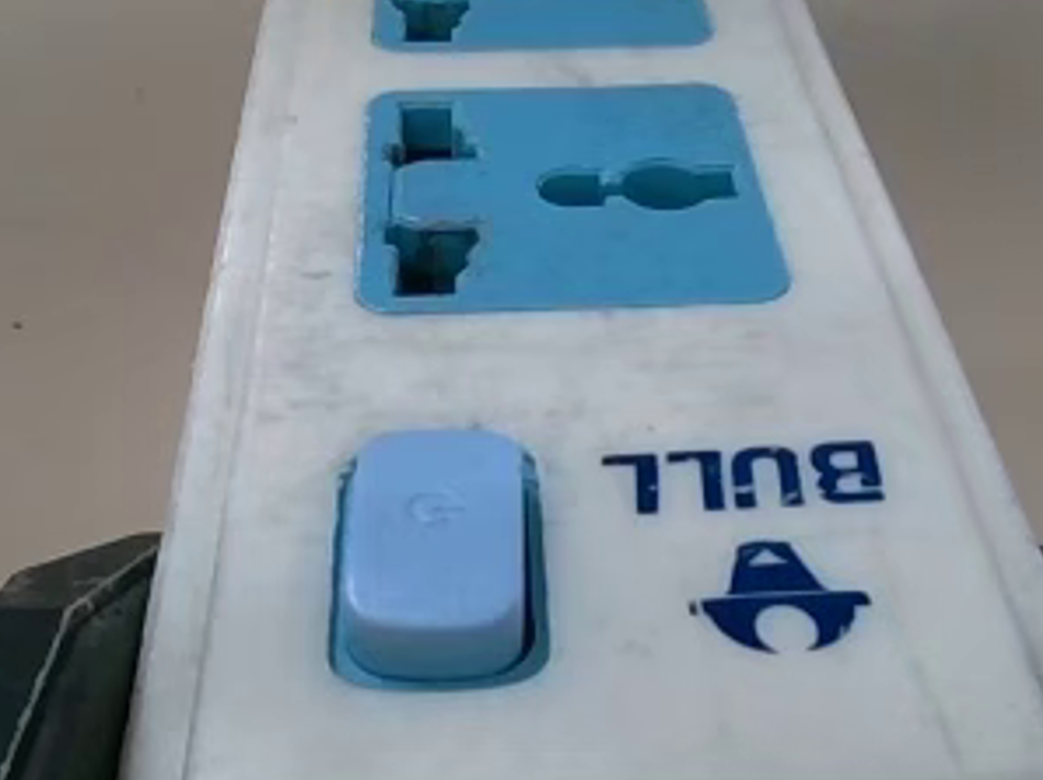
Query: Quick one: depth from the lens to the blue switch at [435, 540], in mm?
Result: 77 mm
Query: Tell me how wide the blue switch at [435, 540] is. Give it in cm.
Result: 1.0 cm
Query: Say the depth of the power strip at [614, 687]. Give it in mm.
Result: 74 mm
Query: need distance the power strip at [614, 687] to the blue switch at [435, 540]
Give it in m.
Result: 0.013 m
